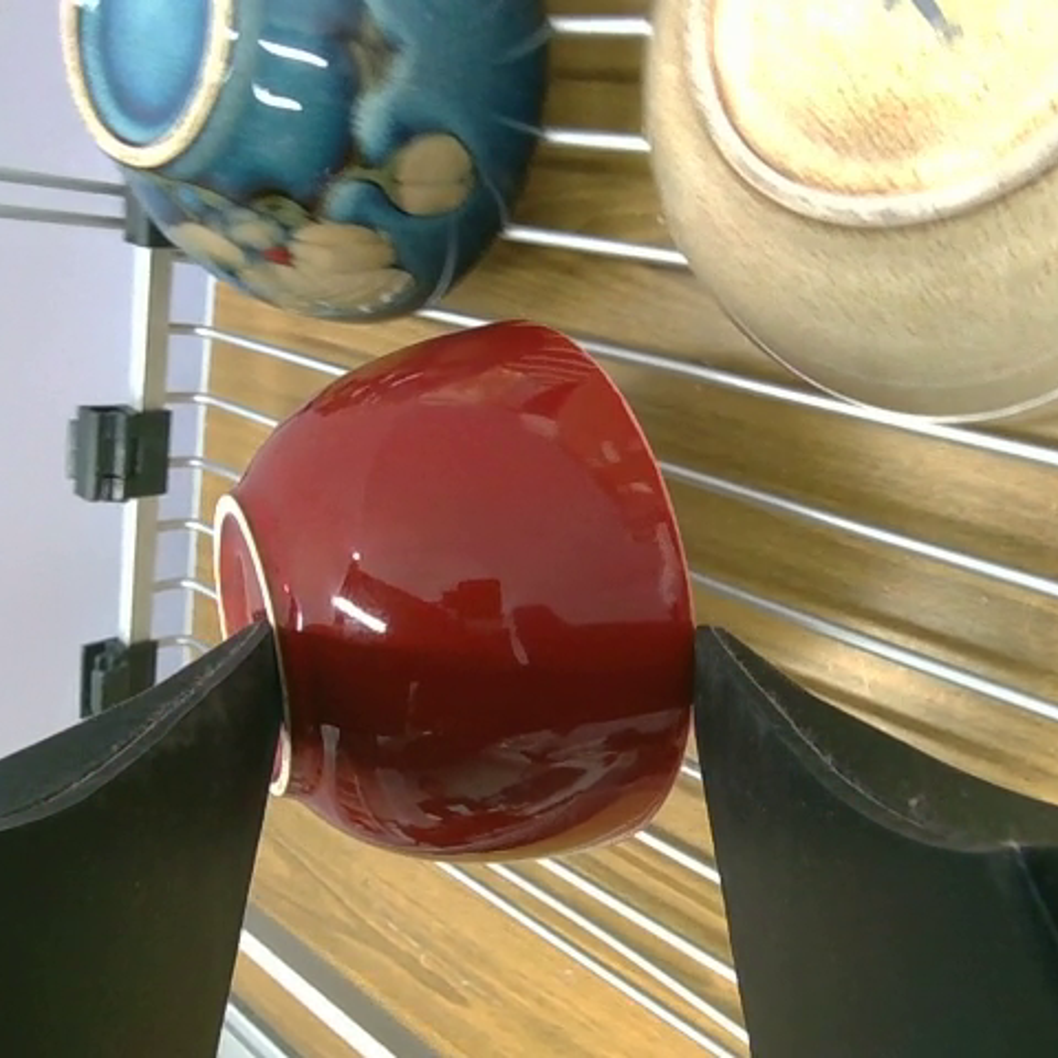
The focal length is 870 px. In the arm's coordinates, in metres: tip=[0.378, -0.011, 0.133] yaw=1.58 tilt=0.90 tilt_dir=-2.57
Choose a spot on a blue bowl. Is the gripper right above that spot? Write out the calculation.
Blue bowl: at (311, 133)
Going straight down, the gripper lands at: (489, 648)
Gap right in the image ≈ -0.059 m
Gap up in the image ≈ 0.099 m
Image right, in the arm's axes = (cos(yaw), sin(yaw)) = (cos(1.58), sin(1.58)) = (-0.009, 1.000)
Image up, in the arm's axes = (-sin(yaw), cos(yaw)) = (-1.000, -0.009)
Move = gap right × image right + gap up × image up = -0.059 × (-0.009, 1.000) + 0.099 × (-1.000, -0.009) = (-0.098, -0.060) m
Goal = tip + move = (0.378, -0.011) + (-0.098, -0.060) = (0.280, -0.071) m
Length of the move = √((-0.098)² + (-0.060)²) = 0.115 m
Lined up (within 0.02 m)? 0.115 ≥ 0.02, so no
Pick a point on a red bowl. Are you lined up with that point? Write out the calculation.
Red bowl: at (477, 596)
Going straight down, the gripper lands at: (489, 648)
Gap right in the image ≈ 0.007 m
Gap up in the image ≈ 0.012 m
Image right, in the arm's axes = (cos(yaw), sin(yaw)) = (cos(1.58), sin(1.58)) = (-0.009, 1.000)
Image up, in the arm's axes = (-sin(yaw), cos(yaw)) = (-1.000, -0.009)
Move = gap right × image right + gap up × image up = 0.007 × (-0.009, 1.000) + 0.012 × (-1.000, -0.009) = (-0.012, 0.007) m
Goal = tip + move = (0.378, -0.011) + (-0.012, 0.007) = (0.366, -0.004) m
Length of the move = √((-0.012)² + 0.007²) = 0.014 m
Lined up (within 0.02 m)? 0.014 < 0.02, so yes
